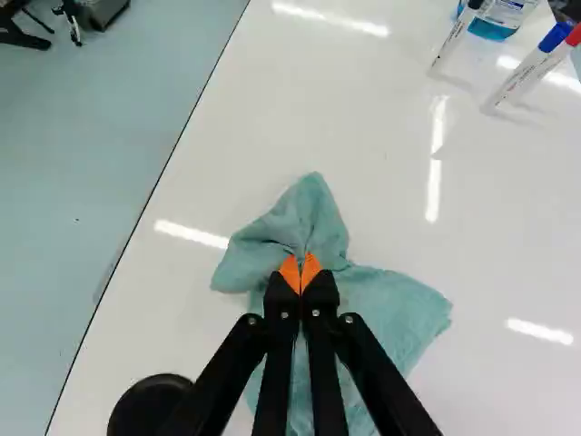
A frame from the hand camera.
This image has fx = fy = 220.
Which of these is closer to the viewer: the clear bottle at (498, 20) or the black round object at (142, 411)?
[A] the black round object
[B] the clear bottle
A

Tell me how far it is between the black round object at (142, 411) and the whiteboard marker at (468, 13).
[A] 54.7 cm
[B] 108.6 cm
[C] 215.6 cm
A

